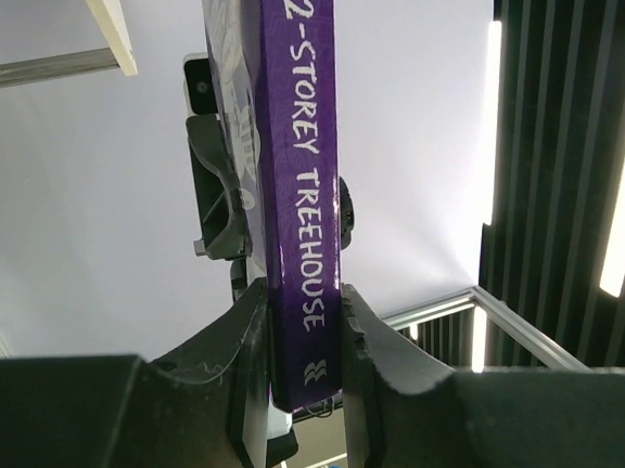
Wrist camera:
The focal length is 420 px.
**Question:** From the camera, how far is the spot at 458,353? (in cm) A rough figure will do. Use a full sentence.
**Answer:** The distance from the camera to the spot at 458,353 is 306 centimeters.

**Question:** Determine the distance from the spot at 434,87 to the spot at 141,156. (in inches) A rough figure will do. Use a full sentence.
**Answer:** The distance of the spot at 434,87 from the spot at 141,156 is about 20 inches.

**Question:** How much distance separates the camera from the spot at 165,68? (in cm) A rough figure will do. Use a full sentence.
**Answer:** From the viewpoint of this photo, the spot at 165,68 is 63 centimeters away.

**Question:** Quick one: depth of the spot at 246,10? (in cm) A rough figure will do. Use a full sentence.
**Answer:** Relative to the camera, the spot at 246,10 sits at a depth of 12 centimeters.

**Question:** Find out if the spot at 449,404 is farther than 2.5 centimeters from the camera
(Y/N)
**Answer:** Y

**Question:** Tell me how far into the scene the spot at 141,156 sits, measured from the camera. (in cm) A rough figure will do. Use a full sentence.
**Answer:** In this image, the depth of the spot at 141,156 is roughly 66 centimeters.

